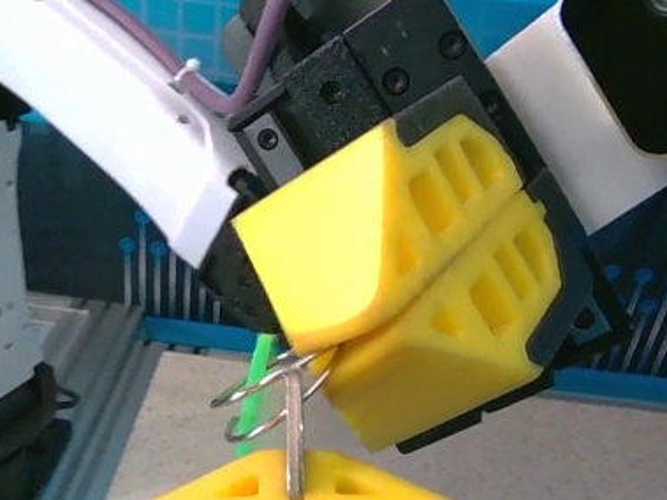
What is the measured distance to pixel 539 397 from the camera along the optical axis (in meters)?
0.80

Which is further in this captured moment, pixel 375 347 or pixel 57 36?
pixel 57 36

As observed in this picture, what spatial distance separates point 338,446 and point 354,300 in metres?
0.61

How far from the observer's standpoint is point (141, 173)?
29.8 cm

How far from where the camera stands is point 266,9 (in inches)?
9.03

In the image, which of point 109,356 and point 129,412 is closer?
point 129,412

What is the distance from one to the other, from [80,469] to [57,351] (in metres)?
0.17

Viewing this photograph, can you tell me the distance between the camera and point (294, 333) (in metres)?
0.10

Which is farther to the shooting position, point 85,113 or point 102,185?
point 102,185

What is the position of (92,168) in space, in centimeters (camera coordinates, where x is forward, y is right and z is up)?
(75.3, -27.0, 9.2)

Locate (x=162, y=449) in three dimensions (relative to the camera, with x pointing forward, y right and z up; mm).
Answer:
(642, -161, -188)

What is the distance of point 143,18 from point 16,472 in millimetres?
439

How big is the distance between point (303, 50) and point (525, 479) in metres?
0.56

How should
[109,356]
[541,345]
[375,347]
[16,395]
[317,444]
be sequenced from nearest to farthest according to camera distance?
1. [375,347]
2. [541,345]
3. [16,395]
4. [317,444]
5. [109,356]

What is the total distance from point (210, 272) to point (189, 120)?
6.6 cm

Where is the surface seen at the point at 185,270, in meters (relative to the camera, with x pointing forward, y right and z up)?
(0.812, -0.176, -0.024)

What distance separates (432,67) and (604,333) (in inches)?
3.14

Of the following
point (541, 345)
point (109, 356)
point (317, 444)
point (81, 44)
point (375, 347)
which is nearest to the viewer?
point (375, 347)

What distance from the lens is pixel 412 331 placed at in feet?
0.33

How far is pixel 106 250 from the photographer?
31.65 inches

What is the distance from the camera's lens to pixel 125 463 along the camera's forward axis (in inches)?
24.45

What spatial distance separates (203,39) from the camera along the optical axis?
689mm

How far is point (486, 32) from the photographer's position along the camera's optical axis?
2.242 feet
